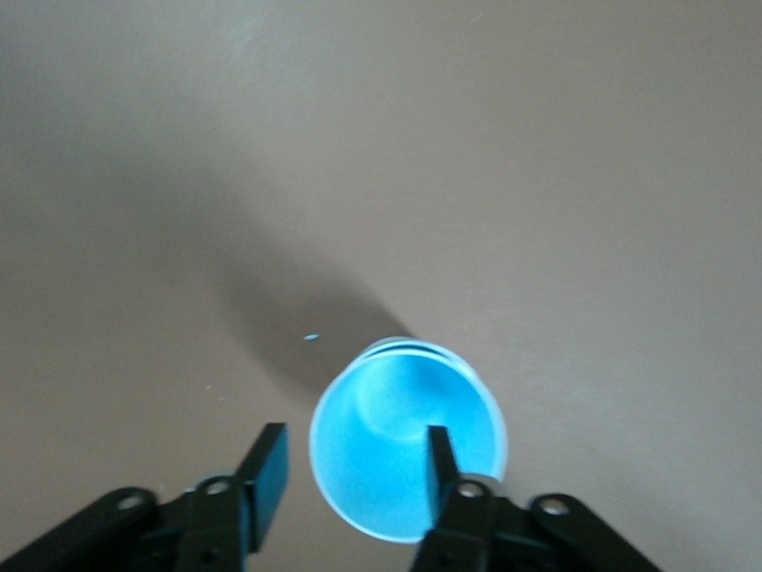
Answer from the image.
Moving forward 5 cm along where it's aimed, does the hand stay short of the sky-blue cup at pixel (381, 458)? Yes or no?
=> Yes.
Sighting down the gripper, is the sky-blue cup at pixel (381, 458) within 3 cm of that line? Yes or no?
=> No.
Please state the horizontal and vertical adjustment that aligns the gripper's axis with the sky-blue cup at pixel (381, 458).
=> 0.8 cm to the right and 4.5 cm down.
